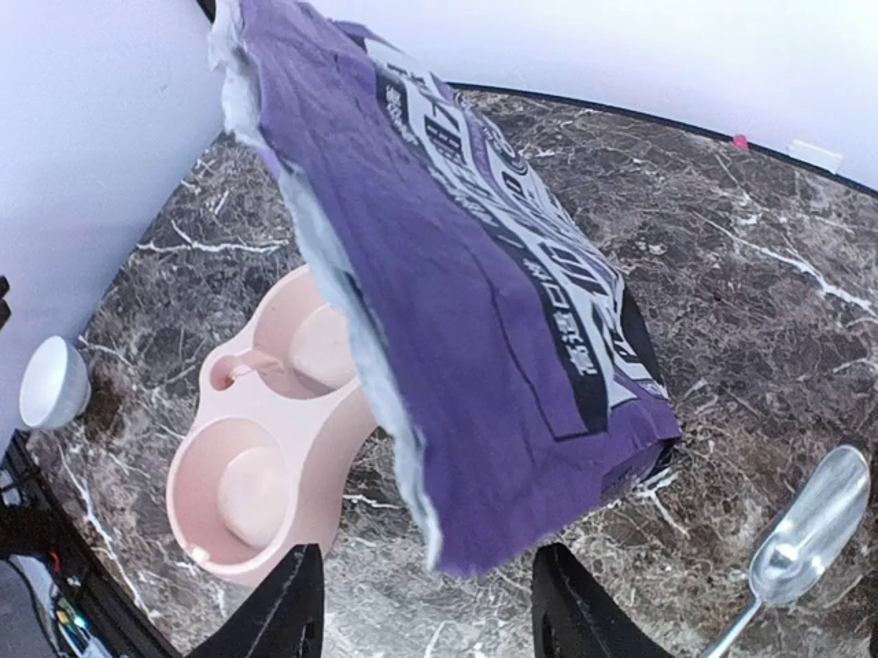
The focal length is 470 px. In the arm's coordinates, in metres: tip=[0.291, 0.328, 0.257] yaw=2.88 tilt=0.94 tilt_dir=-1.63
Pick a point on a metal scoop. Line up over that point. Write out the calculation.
Metal scoop: pixel (797, 551)
Spot straight below the gripper: (523, 552)
Error right in the picture ≈ 0.197 m
Error up in the picture ≈ -0.029 m
Picture right, in the arm's axes = (cos(yaw), sin(yaw)) = (cos(2.88), sin(2.88)) = (-0.966, 0.259)
Picture up, in the arm's axes = (-sin(yaw), cos(yaw)) = (-0.259, -0.966)
Move = error right × picture right + error up × picture up = 0.197 × (-0.966, 0.259) + (-0.029) × (-0.259, -0.966) = (-0.183, 0.079) m
Goal = tip + move = (0.291, 0.328) + (-0.183, 0.079) = (0.108, 0.407) m
Length of the move = √((-0.183)² + 0.079²) = 0.199 m
Lined up before the move (within 0.02 m)? 0.199 ≥ 0.02, so no
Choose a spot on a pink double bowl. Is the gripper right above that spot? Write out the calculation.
Pink double bowl: pixel (284, 418)
Spot straight below the gripper: (523, 552)
Error right in the picture ≈ -0.170 m
Error up in the picture ≈ 0.101 m
Picture right, in the arm's axes = (cos(yaw), sin(yaw)) = (cos(2.88), sin(2.88)) = (-0.966, 0.259)
Picture up, in the arm's axes = (-sin(yaw), cos(yaw)) = (-0.259, -0.966)
Move = error right × picture right + error up × picture up = -0.170 × (-0.966, 0.259) + 0.101 × (-0.259, -0.966) = (0.138, -0.142) m
Goal = tip + move = (0.291, 0.328) + (0.138, -0.142) = (0.429, 0.186) m
Length of the move = √(0.138² + (-0.142)²) = 0.198 m
Lined up (within 0.02 m)? 0.198 ≥ 0.02, so no
